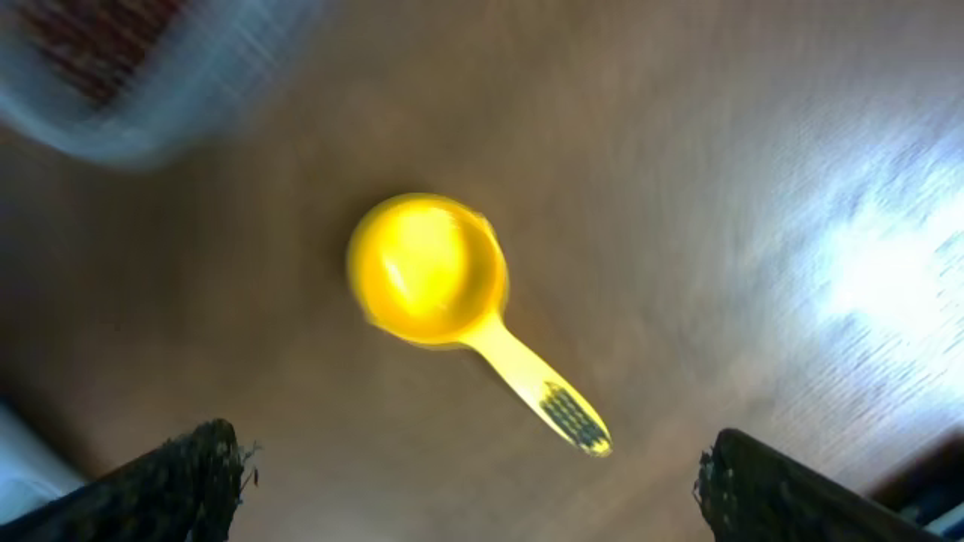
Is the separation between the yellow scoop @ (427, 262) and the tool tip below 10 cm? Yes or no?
No
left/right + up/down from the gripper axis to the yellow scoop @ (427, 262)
Left: 2.6 cm, down: 2.4 cm
